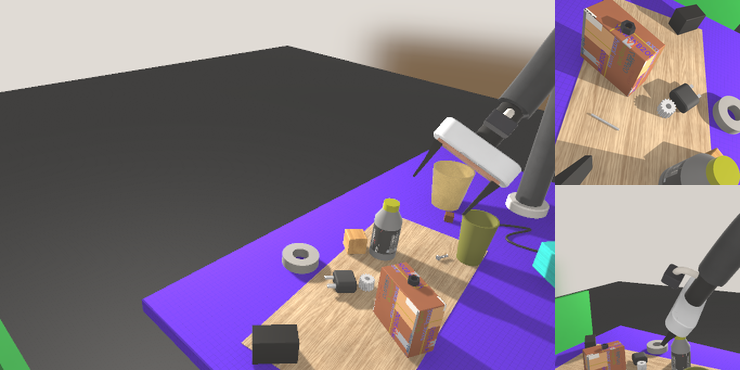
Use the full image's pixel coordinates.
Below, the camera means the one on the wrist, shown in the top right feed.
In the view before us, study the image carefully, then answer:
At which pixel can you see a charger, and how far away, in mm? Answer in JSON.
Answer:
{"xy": [684, 97], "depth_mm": 330}

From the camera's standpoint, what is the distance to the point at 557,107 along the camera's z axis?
0.288 meters

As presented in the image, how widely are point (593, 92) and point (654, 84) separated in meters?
0.102

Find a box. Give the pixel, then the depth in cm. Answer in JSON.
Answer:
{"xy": [618, 47], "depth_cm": 26.4}

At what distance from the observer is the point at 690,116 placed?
0.346m

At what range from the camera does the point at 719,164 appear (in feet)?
0.613

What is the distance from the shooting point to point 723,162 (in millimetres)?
189

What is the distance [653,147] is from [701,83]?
0.544 feet

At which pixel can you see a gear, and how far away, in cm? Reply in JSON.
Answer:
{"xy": [664, 110], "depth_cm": 31.3}

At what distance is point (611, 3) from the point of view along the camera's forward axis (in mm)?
280

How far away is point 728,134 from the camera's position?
353 mm

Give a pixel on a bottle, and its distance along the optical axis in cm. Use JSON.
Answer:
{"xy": [702, 171], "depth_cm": 19.7}

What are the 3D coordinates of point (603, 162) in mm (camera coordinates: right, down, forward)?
(-56, 90, 270)

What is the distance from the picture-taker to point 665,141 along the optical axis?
30.9 centimetres

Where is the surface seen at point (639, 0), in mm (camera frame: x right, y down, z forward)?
(-16, -203, 456)

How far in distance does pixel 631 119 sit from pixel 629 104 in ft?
0.084

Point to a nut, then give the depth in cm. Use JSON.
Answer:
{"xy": [628, 25], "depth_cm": 26.5}

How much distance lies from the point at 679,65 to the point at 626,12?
6.18 inches

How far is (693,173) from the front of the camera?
203mm
